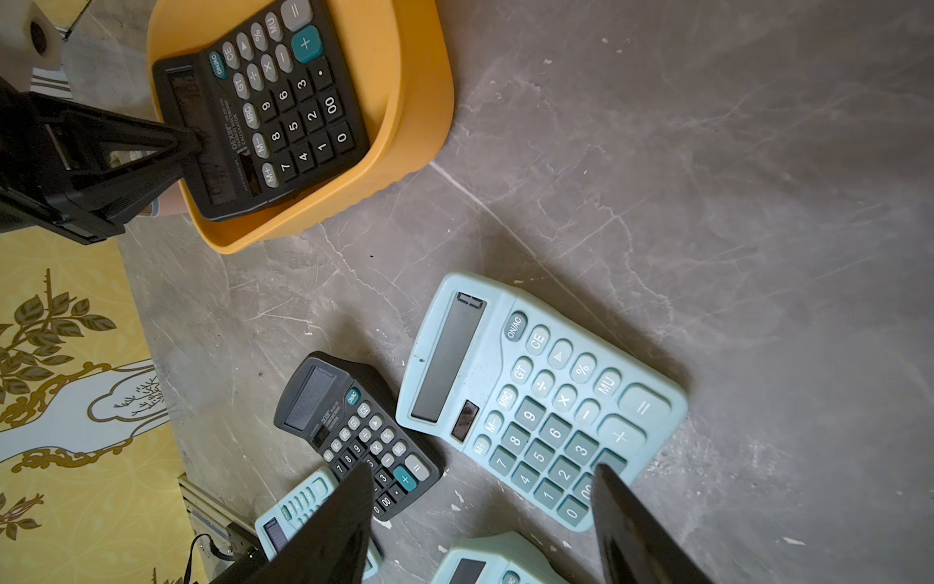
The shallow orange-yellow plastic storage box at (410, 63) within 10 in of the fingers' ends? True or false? True
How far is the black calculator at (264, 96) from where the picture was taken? Approximately 9.8 in
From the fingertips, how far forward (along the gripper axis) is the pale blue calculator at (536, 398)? Approximately 3.5 in
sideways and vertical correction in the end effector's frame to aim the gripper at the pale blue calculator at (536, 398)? 1.4 in to the right / 2.1 in down
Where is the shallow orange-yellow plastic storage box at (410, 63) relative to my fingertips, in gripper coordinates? 1.3 in to the left / 4.3 in up / 5.0 in forward
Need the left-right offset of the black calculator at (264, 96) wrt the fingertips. 6.5 in to the left
